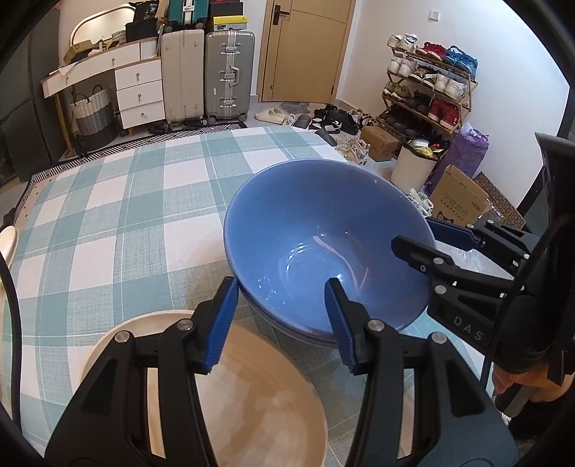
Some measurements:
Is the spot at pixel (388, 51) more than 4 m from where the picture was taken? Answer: No
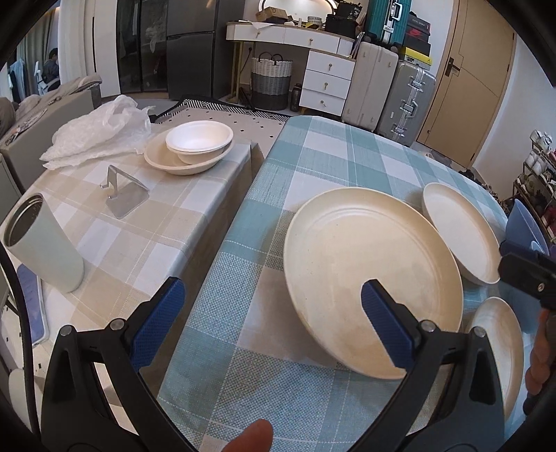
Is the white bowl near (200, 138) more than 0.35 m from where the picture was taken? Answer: Yes
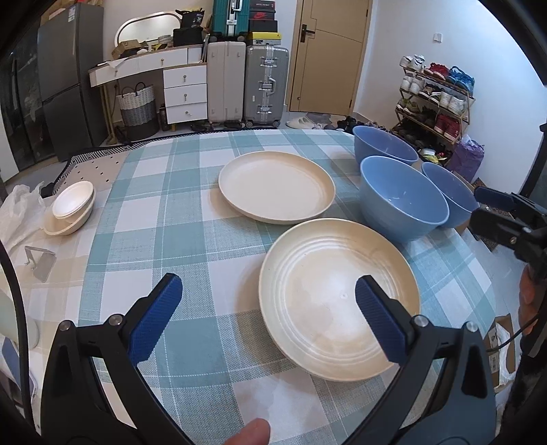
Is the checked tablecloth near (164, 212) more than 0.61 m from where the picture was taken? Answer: No
